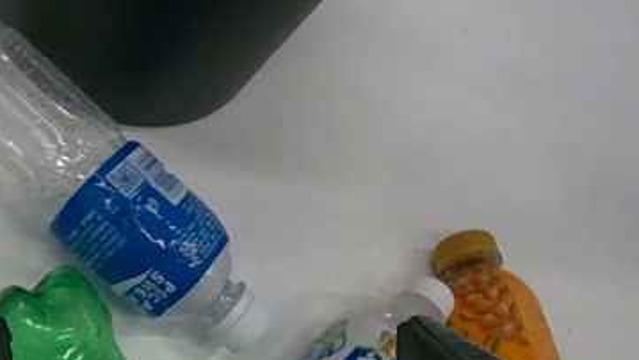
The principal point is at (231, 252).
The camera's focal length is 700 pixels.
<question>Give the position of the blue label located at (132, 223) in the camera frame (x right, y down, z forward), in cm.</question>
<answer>(-4.5, -1.3, 32.0)</answer>
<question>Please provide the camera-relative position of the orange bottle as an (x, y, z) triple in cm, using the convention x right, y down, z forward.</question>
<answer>(15.3, 3.6, 39.8)</answer>
